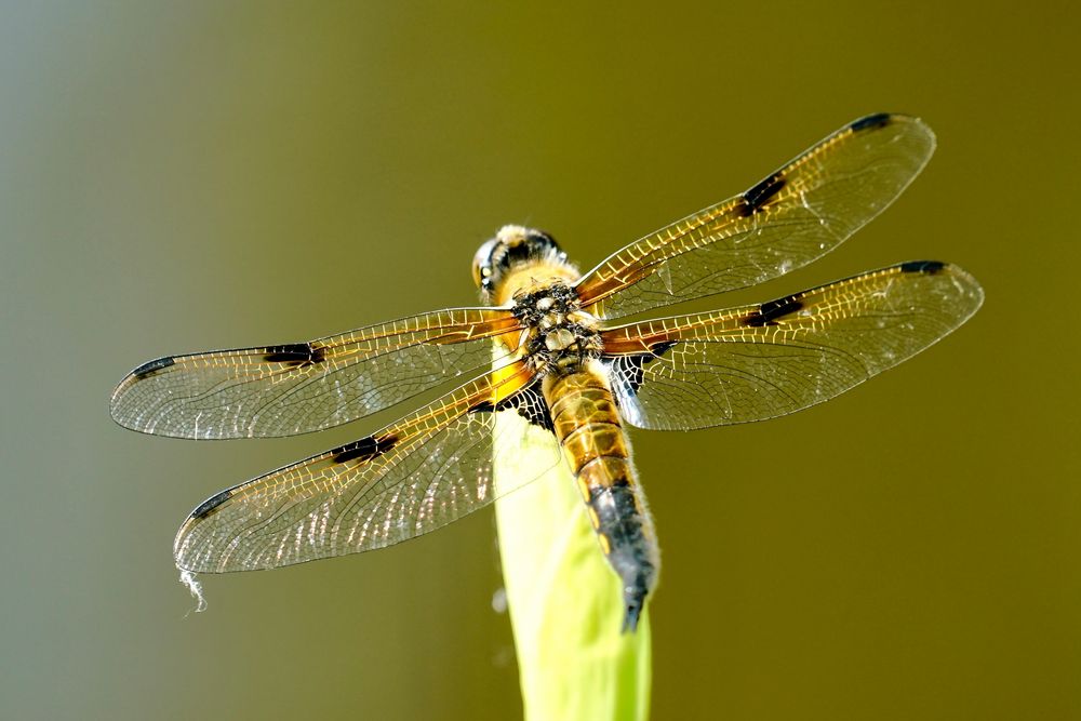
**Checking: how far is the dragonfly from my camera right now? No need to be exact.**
11 centimetres

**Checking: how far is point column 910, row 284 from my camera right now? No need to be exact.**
11 centimetres

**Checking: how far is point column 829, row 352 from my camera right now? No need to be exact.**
11 centimetres

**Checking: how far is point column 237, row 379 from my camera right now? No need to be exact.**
11 centimetres

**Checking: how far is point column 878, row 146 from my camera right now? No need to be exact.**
11 centimetres

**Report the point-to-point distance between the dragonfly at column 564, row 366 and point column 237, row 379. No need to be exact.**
3 centimetres

